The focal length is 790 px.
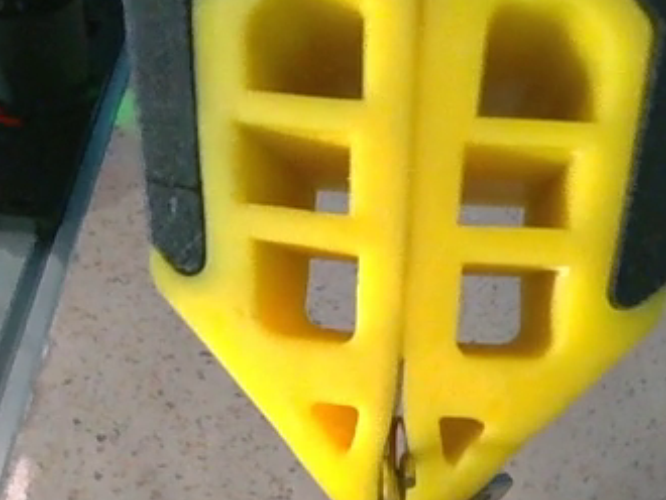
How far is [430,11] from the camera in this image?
69mm

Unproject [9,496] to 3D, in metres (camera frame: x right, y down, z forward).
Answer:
(-0.124, 0.095, 0.301)

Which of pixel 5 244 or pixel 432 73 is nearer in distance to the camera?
pixel 432 73

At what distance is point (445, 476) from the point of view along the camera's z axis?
0.082 metres

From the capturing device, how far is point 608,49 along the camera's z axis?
2.68 inches

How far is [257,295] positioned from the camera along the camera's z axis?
79 millimetres

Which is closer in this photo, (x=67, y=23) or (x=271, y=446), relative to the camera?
(x=271, y=446)

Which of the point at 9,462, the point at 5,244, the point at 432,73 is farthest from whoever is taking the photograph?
the point at 5,244

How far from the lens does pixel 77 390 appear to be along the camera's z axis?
0.335 m

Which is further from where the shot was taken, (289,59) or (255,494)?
(255,494)

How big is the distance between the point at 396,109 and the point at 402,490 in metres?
0.041

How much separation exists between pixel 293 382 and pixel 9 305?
1.024 ft

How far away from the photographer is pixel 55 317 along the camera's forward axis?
0.358 meters

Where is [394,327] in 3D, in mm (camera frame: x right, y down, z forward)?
(6, 8, 77)

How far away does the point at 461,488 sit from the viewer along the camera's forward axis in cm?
8.3

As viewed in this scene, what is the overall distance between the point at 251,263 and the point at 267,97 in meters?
0.016

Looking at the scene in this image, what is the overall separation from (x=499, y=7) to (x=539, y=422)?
0.041m

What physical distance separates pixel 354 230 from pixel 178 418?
274mm

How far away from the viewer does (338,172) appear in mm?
81

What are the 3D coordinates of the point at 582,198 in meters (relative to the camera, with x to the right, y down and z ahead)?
(0.023, -0.005, 0.072)

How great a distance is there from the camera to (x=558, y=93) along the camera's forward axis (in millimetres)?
79

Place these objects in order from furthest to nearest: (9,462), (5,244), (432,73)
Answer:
(5,244) > (9,462) > (432,73)
